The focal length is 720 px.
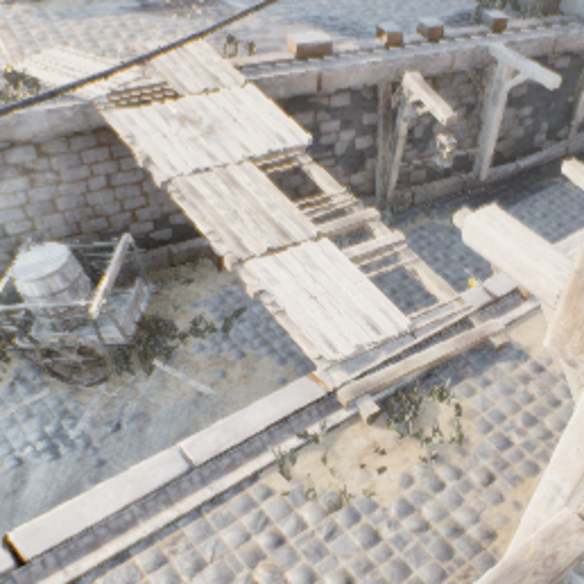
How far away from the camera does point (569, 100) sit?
17872mm

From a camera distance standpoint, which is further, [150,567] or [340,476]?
[340,476]

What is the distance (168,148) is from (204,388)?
155 inches

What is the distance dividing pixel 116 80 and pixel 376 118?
210 inches

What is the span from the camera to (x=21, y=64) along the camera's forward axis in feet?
45.3

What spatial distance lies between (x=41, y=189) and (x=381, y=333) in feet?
24.4

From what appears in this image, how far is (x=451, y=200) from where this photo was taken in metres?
17.3

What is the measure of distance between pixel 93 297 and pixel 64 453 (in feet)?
8.71

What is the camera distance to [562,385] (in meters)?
8.52

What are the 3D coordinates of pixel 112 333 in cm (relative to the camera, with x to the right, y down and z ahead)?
(-283, 76, 1234)

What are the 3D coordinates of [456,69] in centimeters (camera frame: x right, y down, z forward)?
(359, -466, 1576)

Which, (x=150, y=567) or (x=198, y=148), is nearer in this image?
(x=150, y=567)

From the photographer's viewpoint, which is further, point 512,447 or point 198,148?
point 198,148

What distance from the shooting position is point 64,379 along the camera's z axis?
41.6 ft

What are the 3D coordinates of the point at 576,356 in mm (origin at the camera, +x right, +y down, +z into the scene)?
(1337, 305, 3226)

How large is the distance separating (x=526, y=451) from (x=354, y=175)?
9499 mm

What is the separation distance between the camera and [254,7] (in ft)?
11.8

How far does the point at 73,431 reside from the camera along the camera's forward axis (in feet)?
39.3

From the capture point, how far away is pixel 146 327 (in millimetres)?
13406

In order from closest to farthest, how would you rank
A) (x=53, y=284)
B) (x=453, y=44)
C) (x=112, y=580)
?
(x=112, y=580) → (x=53, y=284) → (x=453, y=44)

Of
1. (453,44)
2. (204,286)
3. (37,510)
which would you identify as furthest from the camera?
(453,44)

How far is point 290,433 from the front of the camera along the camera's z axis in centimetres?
790

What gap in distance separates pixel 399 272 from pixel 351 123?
10.6 feet
